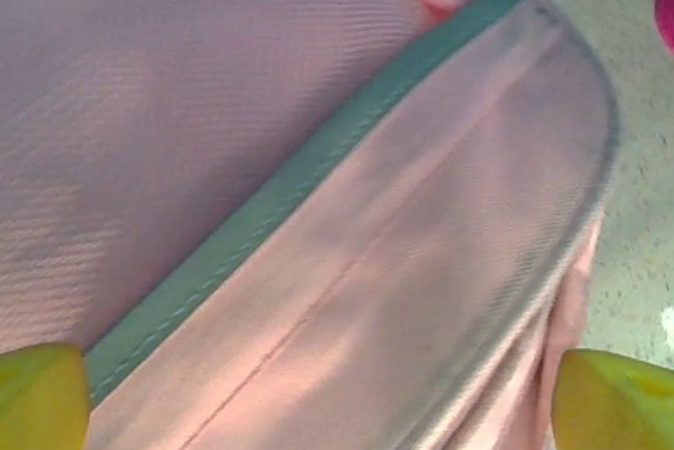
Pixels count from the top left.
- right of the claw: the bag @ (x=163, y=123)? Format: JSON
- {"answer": false}
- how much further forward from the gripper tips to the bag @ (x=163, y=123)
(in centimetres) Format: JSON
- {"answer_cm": 8.7}
